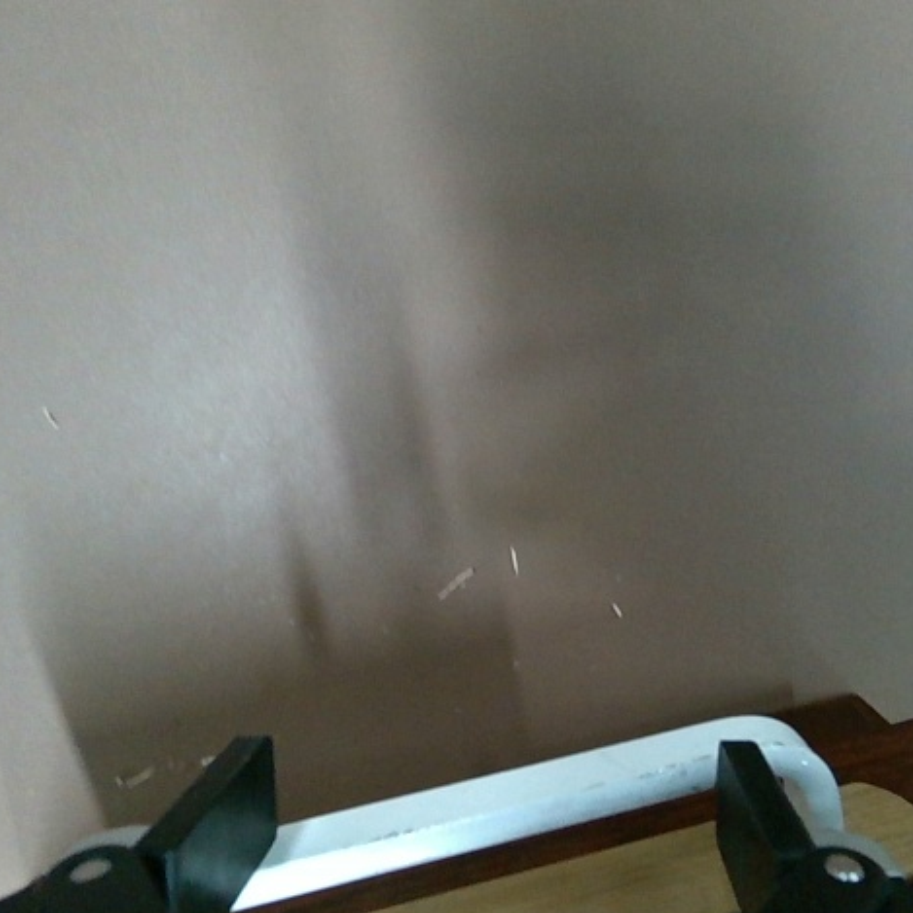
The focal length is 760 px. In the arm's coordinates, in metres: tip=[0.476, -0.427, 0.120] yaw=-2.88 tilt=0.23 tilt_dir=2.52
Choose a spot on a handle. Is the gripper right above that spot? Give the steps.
Handle: at (559, 795)
Going straight down, the gripper lands at: (497, 760)
Offset right in the image ≈ 0.012 m
Offset up in the image ≈ -0.002 m
Image right, in the arm's axes = (cos(yaw), sin(yaw)) = (cos(-2.88), sin(-2.88)) = (-0.966, -0.259)
Image up, in the arm's axes = (-sin(yaw), cos(yaw)) = (0.259, -0.966)
Move = offset right · image right + offset up · image up = 0.012 · (-0.966, -0.259) + (-0.002) · (0.259, -0.966) = (-0.012, -0.001) m
New position = tip + move = (0.476, -0.427) + (-0.012, -0.001) = (0.464, -0.428) m
Length of the move = √((-0.012)² + (-0.001)²) = 0.012 m
Lined up (within 0.02 m)? 0.012 < 0.02, so yes
